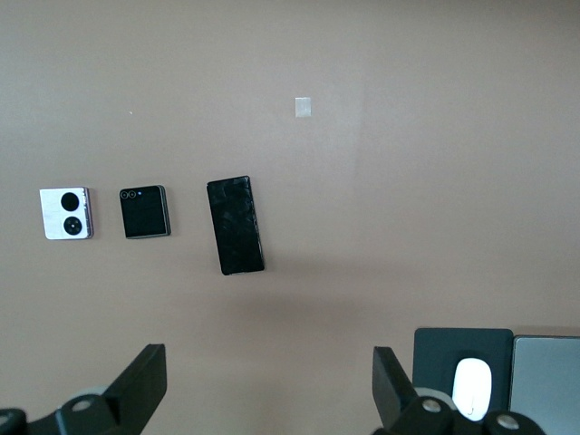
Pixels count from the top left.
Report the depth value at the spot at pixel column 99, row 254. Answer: 59.6 centimeters
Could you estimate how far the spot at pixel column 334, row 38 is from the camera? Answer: 53.1 centimeters
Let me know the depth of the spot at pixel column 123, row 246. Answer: 59.2 centimeters
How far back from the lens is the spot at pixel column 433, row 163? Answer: 54.6 centimeters
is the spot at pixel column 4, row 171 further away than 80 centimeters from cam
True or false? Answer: false
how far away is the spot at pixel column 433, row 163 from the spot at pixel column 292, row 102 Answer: 24.0 centimeters
